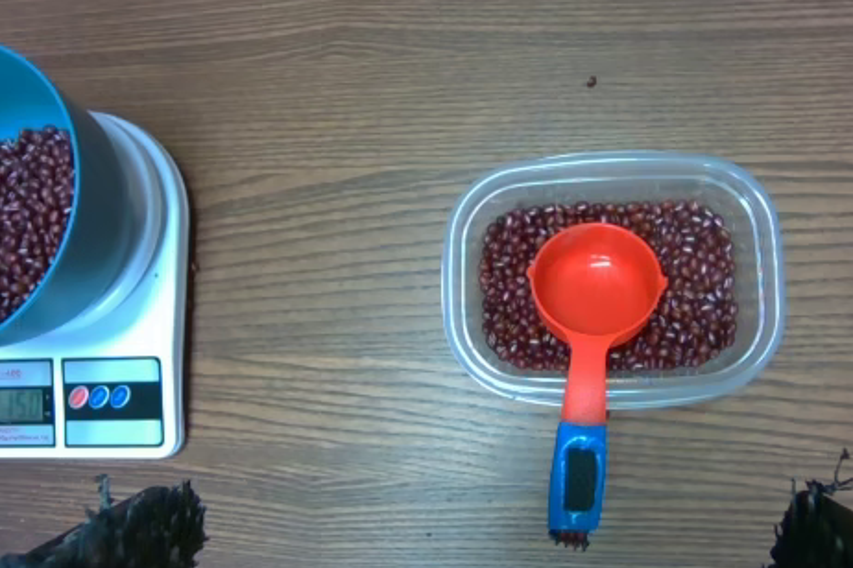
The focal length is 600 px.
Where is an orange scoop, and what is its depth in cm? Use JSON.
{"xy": [595, 273], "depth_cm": 31.3}
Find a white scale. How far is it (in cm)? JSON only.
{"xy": [69, 395], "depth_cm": 37.1}
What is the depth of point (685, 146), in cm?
36.1
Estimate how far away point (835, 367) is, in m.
0.335
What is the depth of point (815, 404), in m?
0.334
